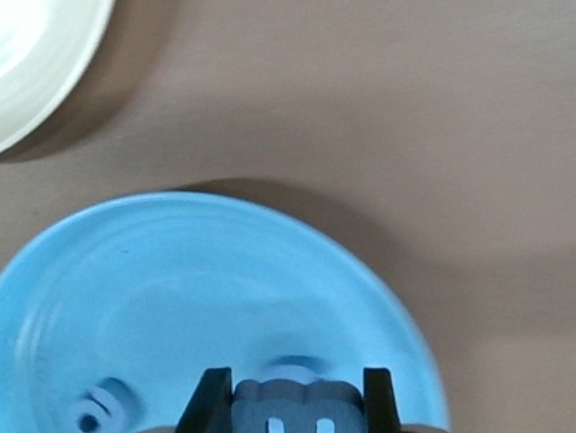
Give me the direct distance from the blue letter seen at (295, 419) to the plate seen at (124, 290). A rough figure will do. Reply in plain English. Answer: roughly 124 mm
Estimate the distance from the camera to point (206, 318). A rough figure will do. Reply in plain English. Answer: Roughly 248 mm from the viewpoint.
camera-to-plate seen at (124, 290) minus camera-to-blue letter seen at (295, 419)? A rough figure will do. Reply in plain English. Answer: 99 mm more distance.
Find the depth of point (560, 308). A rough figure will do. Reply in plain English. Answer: Somewhere near 223 mm.
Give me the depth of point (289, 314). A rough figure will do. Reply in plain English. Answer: About 241 mm from the camera.
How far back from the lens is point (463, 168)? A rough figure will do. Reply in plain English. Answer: Roughly 216 mm.
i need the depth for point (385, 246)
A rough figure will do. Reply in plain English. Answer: The camera is 230 mm from point (385, 246).
